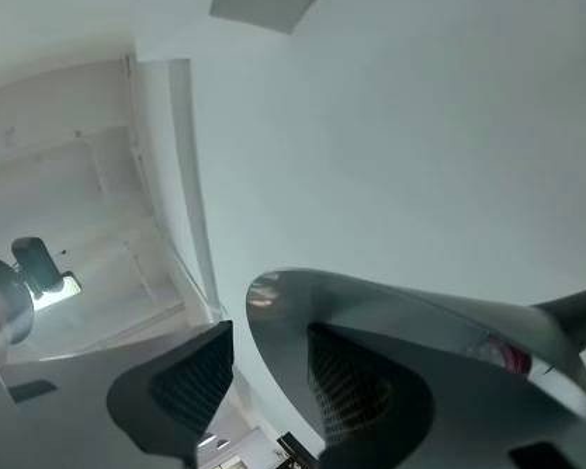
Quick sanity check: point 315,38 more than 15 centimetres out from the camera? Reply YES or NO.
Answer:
YES
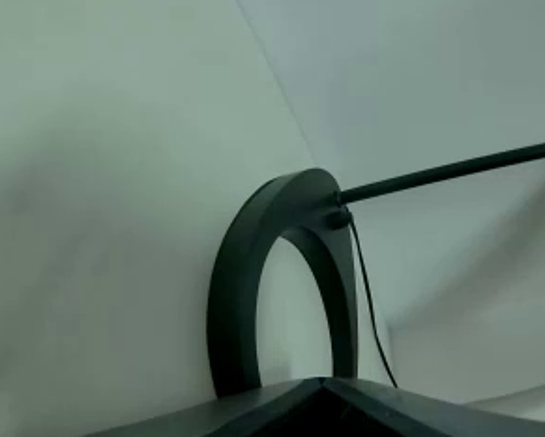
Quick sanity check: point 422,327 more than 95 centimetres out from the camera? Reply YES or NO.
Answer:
NO
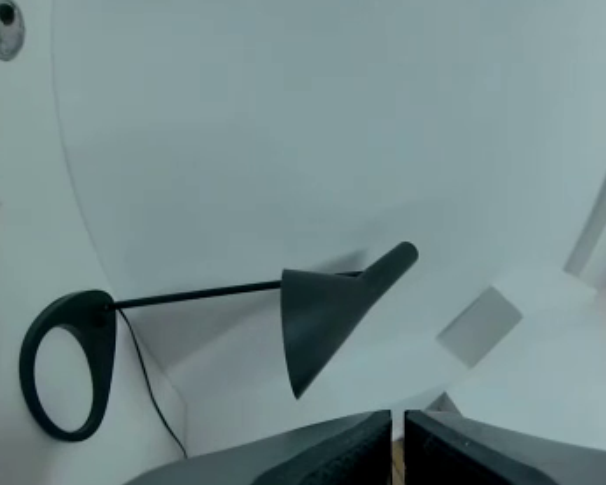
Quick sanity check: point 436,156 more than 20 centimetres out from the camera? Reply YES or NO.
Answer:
YES
